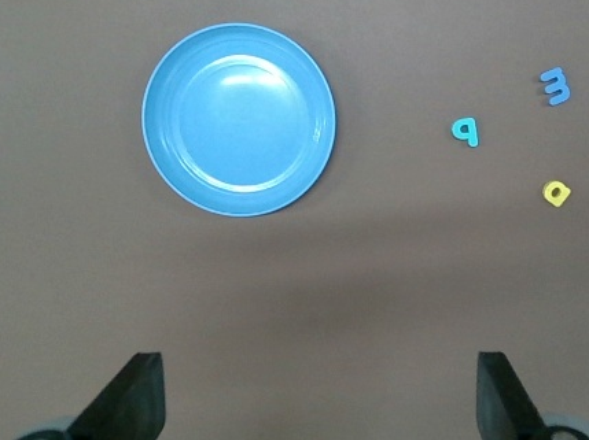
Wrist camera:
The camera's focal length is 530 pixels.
is the blue plate located at column 239, row 119 more right than the gripper fingers
(A) Yes
(B) No
Answer: (B)
Determine if the end effector, advanced 0.2 metres along its pointing direction, would still be short of the blue plate located at column 239, row 119.
(A) No
(B) Yes
Answer: (B)
What is the up/down distance the TCP must travel in the tool frame to align with the blue plate located at column 239, row 119?
(A) down 0.073 metres
(B) up 0.073 metres
Answer: (B)
